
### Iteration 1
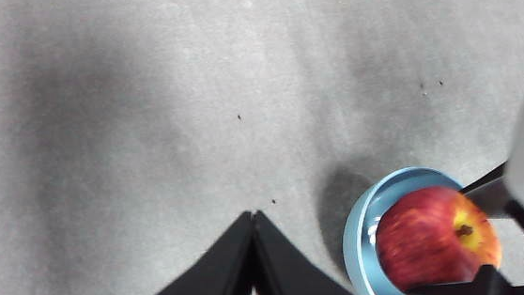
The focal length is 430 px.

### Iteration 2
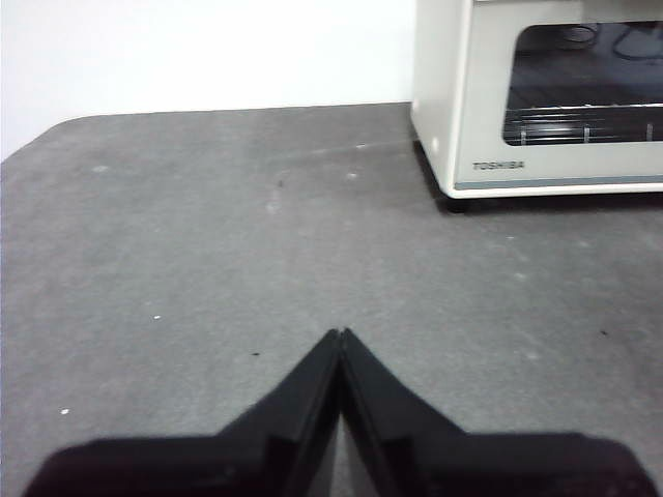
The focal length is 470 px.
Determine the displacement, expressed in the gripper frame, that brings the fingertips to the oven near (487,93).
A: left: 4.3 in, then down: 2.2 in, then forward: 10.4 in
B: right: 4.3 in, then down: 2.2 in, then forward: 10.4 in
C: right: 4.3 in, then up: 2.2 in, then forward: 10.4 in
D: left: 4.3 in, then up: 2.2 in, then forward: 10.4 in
C: right: 4.3 in, then up: 2.2 in, then forward: 10.4 in

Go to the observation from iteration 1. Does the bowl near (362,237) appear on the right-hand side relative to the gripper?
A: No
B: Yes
B: Yes

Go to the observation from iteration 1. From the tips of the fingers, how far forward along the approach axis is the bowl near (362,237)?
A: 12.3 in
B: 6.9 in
B: 6.9 in

